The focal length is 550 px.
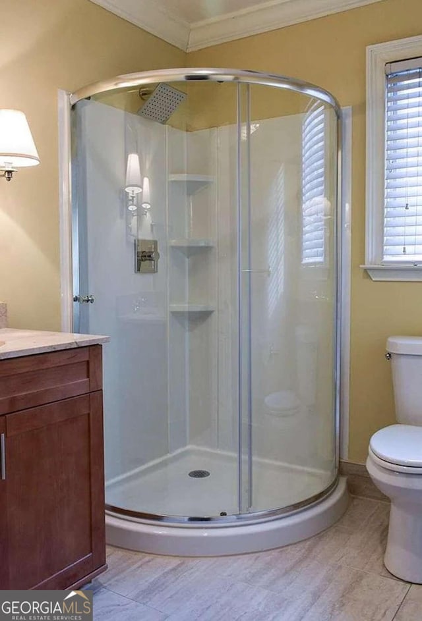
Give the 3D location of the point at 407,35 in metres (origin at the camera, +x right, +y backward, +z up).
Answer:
(0.88, -2.47, 1.23)

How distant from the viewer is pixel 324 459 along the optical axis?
2547mm

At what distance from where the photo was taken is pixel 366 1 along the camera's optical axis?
256 cm

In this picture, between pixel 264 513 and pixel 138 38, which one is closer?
pixel 264 513

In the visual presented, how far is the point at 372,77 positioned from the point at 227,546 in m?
2.13

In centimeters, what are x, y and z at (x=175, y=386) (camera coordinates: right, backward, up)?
(-18, -276, -38)

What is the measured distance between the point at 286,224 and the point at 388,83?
81 centimetres

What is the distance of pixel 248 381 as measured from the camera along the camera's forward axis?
252cm

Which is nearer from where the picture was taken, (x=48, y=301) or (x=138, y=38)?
(x=48, y=301)

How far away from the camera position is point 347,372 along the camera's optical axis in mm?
2693

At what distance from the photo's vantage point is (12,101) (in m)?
2.12

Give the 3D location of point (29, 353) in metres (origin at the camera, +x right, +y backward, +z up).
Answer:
(-0.52, -1.58, -0.12)

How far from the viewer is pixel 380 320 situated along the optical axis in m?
2.60

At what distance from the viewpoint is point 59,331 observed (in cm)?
234

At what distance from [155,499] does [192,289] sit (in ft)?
3.25

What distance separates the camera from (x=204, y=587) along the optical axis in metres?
1.91

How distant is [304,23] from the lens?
108 inches

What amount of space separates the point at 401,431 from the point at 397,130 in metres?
1.34

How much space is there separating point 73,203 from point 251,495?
1.45 metres

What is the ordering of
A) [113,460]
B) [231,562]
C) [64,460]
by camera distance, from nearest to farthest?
[64,460] < [231,562] < [113,460]

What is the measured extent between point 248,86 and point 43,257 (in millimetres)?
1103

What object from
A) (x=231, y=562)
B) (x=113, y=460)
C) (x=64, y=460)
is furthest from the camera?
(x=113, y=460)
